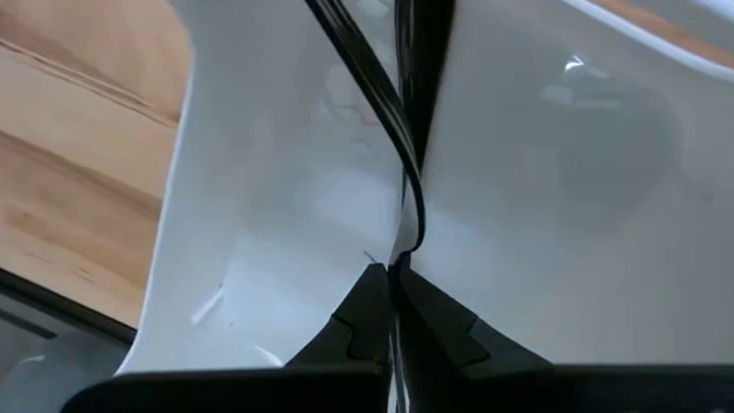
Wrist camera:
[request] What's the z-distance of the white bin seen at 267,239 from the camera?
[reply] 17.9 centimetres
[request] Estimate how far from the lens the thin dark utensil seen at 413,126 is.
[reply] 14.0 centimetres
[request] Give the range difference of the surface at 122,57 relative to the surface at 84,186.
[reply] -3.6 centimetres
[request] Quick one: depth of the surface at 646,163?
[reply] 13.0 centimetres
